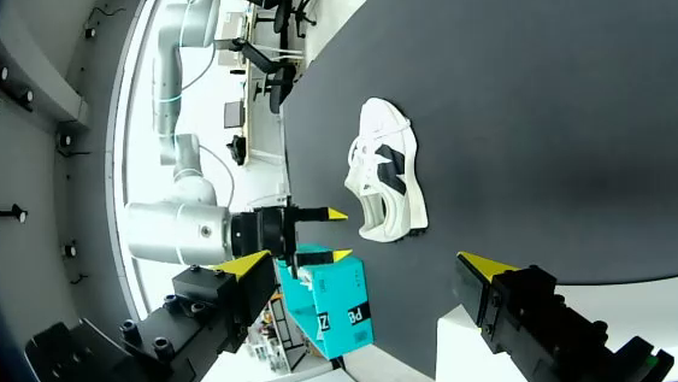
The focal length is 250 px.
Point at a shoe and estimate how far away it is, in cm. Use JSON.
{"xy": [382, 154], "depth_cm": 46.3}
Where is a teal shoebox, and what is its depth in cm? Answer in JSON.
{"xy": [331, 311], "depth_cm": 58.7}
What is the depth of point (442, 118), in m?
0.428
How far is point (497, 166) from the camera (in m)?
0.341
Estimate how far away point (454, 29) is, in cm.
38.3
